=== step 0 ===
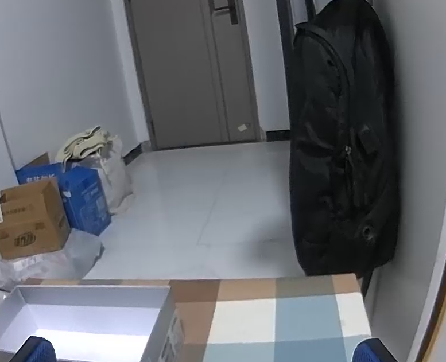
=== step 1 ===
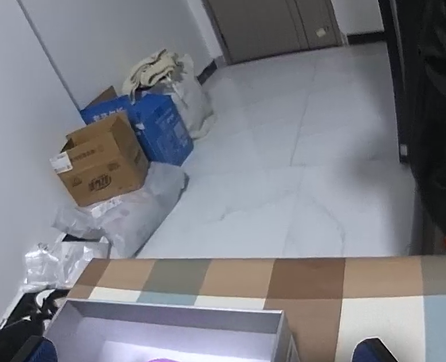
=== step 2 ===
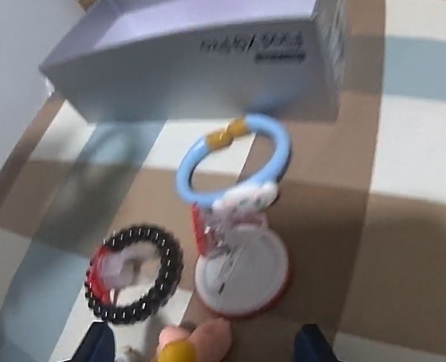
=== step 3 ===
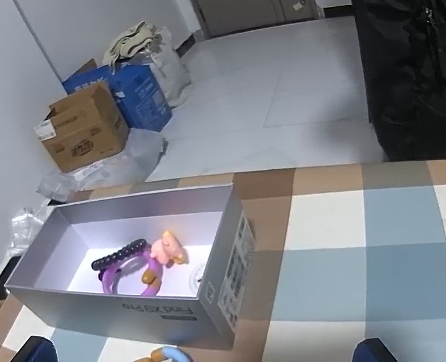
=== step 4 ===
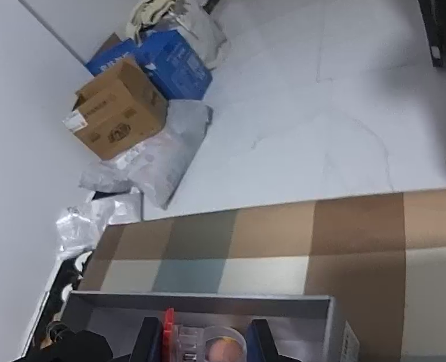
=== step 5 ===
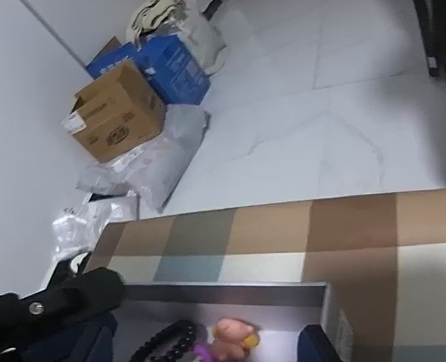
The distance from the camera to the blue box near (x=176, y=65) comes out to 1.3 m.
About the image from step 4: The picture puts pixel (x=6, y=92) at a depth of 0.9 m.
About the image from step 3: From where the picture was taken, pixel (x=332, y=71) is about 1.5 m away.
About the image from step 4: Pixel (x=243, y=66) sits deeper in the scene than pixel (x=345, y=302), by 1.2 m.
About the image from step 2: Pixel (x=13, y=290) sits 0.2 m from the camera.
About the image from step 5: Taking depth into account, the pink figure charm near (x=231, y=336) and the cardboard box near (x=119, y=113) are 0.9 m apart.
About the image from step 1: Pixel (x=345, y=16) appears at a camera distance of 2.0 m.
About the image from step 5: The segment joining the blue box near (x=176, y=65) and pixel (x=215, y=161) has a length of 0.4 m.
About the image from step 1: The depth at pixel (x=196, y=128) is 1.6 m.
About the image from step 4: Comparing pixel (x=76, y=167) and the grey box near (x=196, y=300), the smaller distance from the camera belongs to the grey box near (x=196, y=300).
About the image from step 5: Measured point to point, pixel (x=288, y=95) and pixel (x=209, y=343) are 1.0 m apart.
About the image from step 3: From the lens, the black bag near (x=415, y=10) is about 0.3 m away.
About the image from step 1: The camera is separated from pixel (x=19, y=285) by 1.0 m.
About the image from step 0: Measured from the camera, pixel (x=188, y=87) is 2.5 m away.
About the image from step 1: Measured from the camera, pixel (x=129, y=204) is 1.1 m away.
